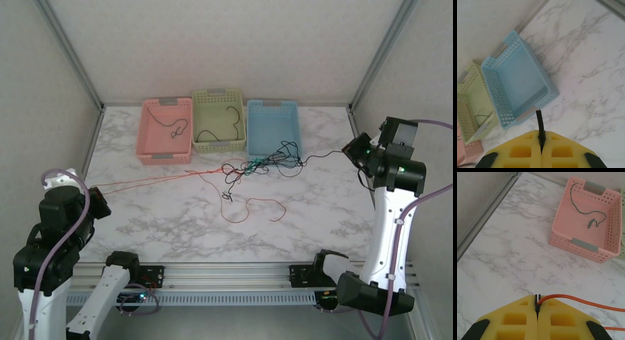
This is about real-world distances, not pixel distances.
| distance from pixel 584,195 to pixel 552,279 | 381 millimeters |
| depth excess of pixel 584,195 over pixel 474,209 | 106 millimeters |
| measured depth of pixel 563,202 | 594 millimeters |
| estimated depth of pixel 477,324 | 60 millimeters |
